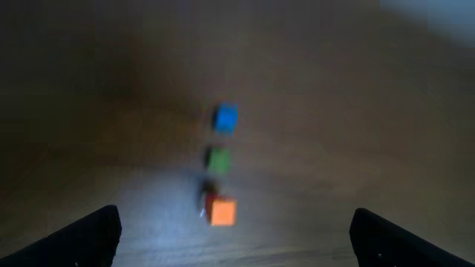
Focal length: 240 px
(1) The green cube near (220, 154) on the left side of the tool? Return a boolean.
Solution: True
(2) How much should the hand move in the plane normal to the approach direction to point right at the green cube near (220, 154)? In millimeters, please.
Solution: left: 34 and down: 116
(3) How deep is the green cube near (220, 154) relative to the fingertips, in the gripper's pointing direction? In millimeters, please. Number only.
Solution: 239
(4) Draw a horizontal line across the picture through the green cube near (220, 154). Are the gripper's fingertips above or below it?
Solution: Below
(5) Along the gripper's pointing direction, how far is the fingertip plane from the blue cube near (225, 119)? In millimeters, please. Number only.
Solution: 255
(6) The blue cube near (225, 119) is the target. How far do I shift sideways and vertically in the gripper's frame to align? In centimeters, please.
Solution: left: 2.7 and down: 6.6
